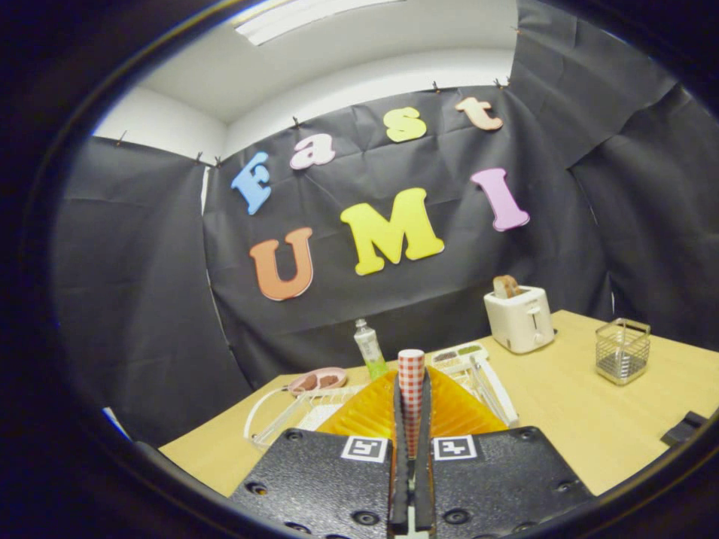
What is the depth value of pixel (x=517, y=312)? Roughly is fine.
0.48 m
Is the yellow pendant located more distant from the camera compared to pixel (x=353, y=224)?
This photo doesn't show any yellow pendant.
